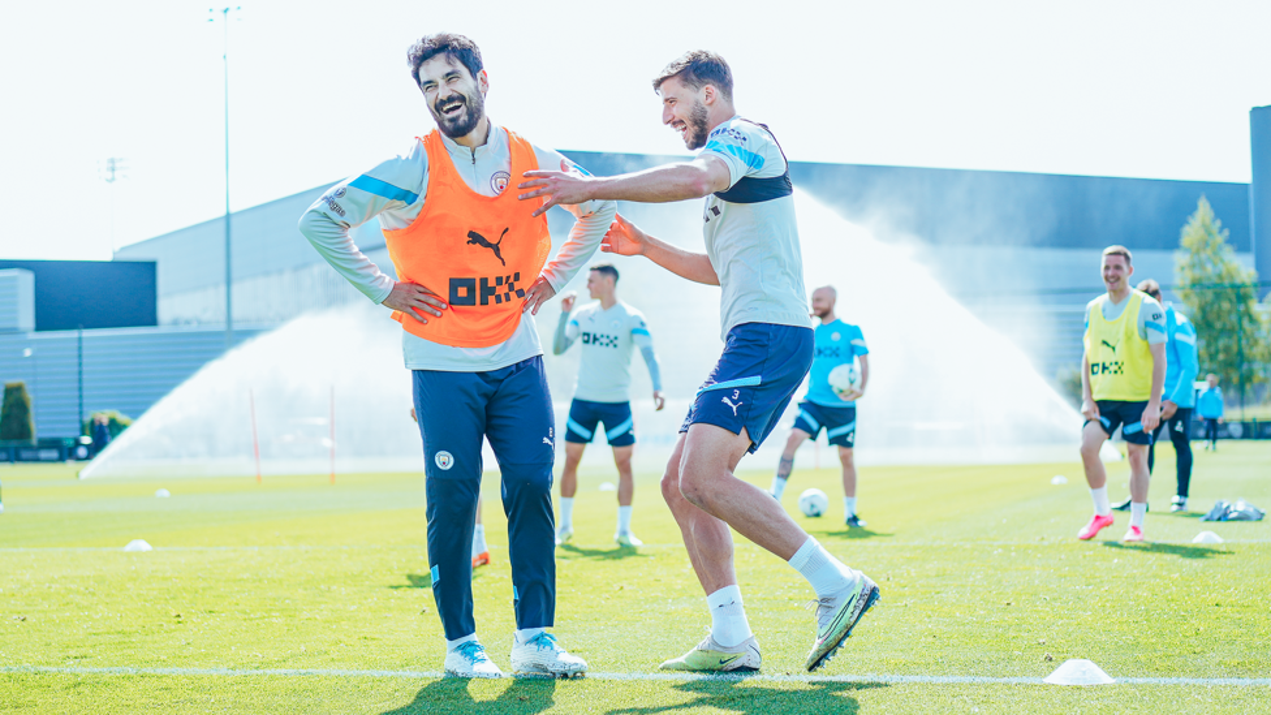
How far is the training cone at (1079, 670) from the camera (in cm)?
350.4
